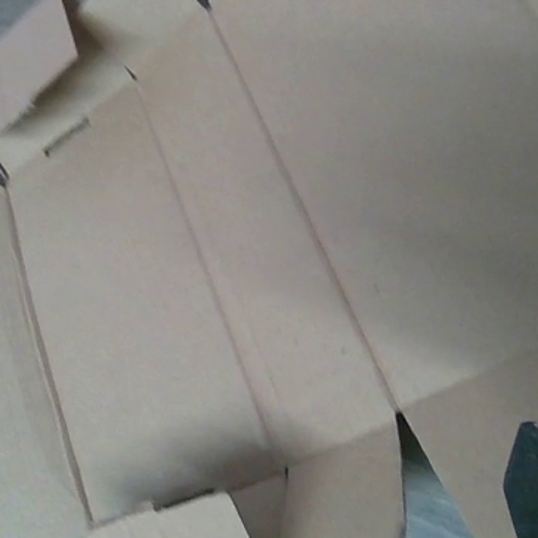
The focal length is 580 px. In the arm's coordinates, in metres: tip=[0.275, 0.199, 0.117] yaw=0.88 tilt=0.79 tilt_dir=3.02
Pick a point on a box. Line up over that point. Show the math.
Box: pixel (265, 222)
Spot straight below the gripper: (402, 416)
Gap right in the image ≈ -0.048 m
Gap up in the image ≈ 0.071 m
Image right, in the arm's axes = (cos(yaw), sin(yaw)) = (cos(0.88), sin(0.88)) = (0.637, 0.771)
Image up, in the arm's axes = (-sin(yaw), cos(yaw)) = (-0.771, 0.637)
Move = gap right · image right + gap up · image up = -0.048 · (0.637, 0.771) + 0.071 · (-0.771, 0.637) = (-0.085, 0.008) m
New position = tip + move = (0.275, 0.199) + (-0.085, 0.008) = (0.190, 0.207) m
Length of the move = √((-0.085)² + 0.008²) = 0.085 m
Lined up before the move (within 0.02 m)? 0.085 ≥ 0.02, so no
